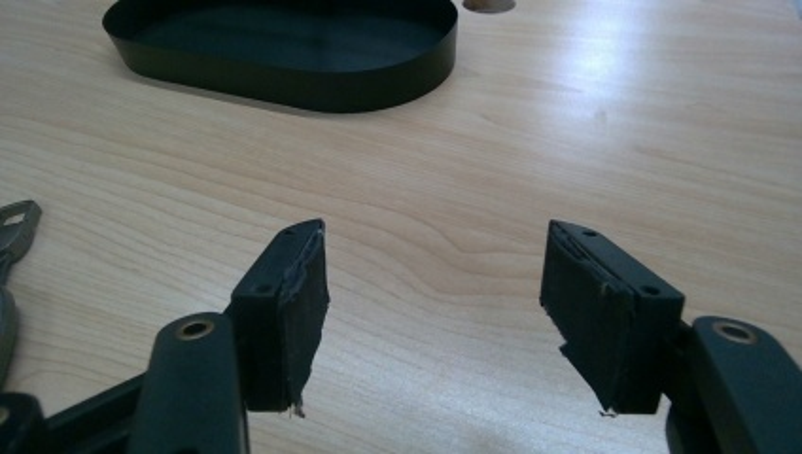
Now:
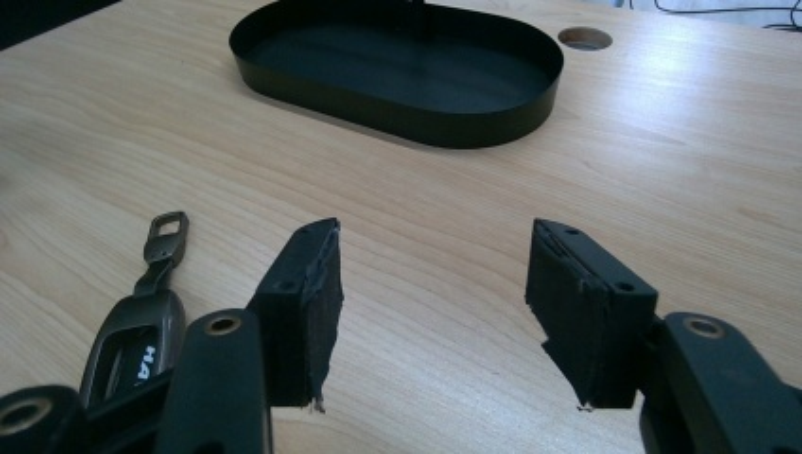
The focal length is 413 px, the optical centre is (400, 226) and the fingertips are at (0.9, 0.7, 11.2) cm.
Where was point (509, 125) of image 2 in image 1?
[407, 83]
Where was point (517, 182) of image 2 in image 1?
[413, 140]
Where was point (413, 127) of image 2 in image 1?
[305, 94]
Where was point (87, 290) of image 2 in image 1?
out of view
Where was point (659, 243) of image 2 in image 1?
[555, 185]
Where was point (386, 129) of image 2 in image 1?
[277, 100]
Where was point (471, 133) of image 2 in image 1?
[367, 94]
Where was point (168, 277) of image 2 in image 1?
[8, 272]
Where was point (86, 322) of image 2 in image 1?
out of view
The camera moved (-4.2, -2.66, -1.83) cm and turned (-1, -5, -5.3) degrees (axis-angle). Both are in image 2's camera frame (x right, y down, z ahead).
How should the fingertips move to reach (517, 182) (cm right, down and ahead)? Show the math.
Match in image 1: (413, 140)
Lens distortion: small
With the camera's turn undone = (413, 140) rotated by (1, 5, 5.3) degrees = (458, 135)
Parallax in x = 458 − 517 = -59 px
Pixels from centre = 458 − 400 = 58 px
Depth = (focal length × move right − pixels from centre × move ahead) / parallax = (413 × (-4.2) − 58 × (-1.83)) / (-59) = (-1734.6 − (-106.14)) / (-59) = -1628.46 / (-59) = 27.6 cm
Right of the camera = (x − centre x) × depth / focal length = (517 − 400) × 27.6 / 413 = 7.8 cm
Down from the camera = (y − centre y) × depth / focal length = (182 − 226) × 27.6 / 413 = -2.9 cm
Offset = (right, down, depth) − fingertips = (7.8, -2.9, 27.6) − (0.9, 0.7, 11.2) = (6.9, -3.6, 16.4) cm
Would closing now pinch that exact spot? no
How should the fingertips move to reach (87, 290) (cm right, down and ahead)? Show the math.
Match in image 1: out of view, so can't triangulate
Depth ≈ 23.1 cm
Right of the camera ≈ -17.7 cm
Down from the camera ≈ 3.6 cm
Offset = (right, down, depth) − fingertips = (-17.7, 3.6, 23.1) − (0.9, 0.7, 11.2) = (-18.6, 2.9, 11.9) cm
Would closing now pinch that exact spot? no
